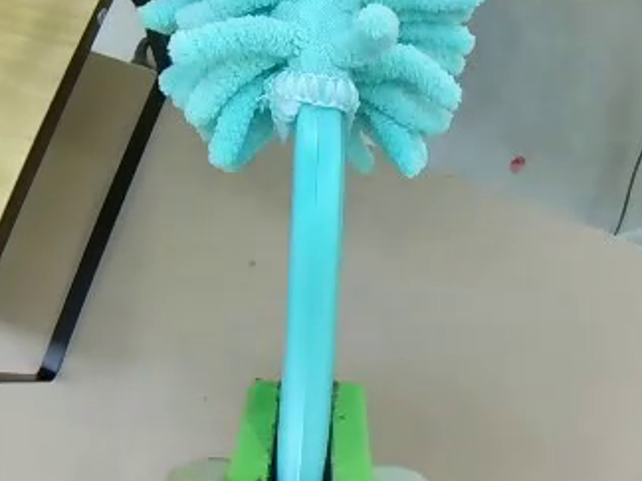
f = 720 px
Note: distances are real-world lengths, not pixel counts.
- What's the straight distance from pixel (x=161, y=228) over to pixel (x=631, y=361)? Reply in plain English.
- Straight-line distance, pixel (x=161, y=228) to pixel (x=631, y=361): 0.299 m.
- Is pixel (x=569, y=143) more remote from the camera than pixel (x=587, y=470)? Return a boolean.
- True
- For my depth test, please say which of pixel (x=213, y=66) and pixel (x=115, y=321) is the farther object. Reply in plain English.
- Comparing pixel (x=213, y=66) with pixel (x=115, y=321), the object at greater depth is pixel (x=115, y=321).
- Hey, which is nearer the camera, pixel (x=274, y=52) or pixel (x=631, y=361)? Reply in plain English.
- Between pixel (x=274, y=52) and pixel (x=631, y=361), the one more in the foreground is pixel (x=274, y=52).
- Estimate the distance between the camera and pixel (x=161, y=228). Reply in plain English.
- The distance between the camera and pixel (x=161, y=228) comes out to 0.432 m.
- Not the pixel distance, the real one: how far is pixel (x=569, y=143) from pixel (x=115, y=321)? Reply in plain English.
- A string stretched from pixel (x=569, y=143) to pixel (x=115, y=321) would measure 0.992 m.
